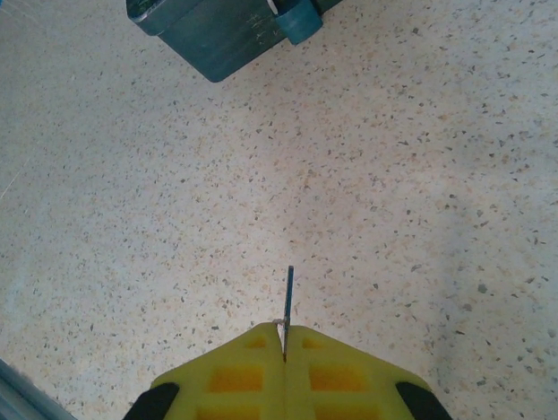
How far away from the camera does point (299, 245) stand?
0.661 ft

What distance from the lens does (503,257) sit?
0.494ft

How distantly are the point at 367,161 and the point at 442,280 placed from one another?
2.88 inches

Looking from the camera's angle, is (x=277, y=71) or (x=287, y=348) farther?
(x=277, y=71)

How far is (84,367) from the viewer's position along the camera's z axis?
0.877 feet

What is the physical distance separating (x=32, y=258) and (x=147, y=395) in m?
0.36

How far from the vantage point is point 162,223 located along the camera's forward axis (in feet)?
0.86

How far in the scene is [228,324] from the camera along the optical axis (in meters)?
0.21

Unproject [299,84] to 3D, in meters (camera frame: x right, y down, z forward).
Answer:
(0.014, -0.082, 0.231)

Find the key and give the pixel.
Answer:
(289, 295)

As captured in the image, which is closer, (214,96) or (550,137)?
(550,137)

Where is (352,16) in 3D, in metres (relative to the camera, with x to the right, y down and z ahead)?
(0.047, -0.123, 0.223)

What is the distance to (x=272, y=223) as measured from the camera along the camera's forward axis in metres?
0.21

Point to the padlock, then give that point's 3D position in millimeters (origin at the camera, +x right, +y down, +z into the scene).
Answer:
[293,14], at (9, -123, 222)

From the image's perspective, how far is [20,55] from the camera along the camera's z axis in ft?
1.64

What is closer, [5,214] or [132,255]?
[132,255]

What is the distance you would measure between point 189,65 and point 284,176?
0.15 m

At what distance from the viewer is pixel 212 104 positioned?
0.27m

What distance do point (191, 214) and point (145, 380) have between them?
116 millimetres
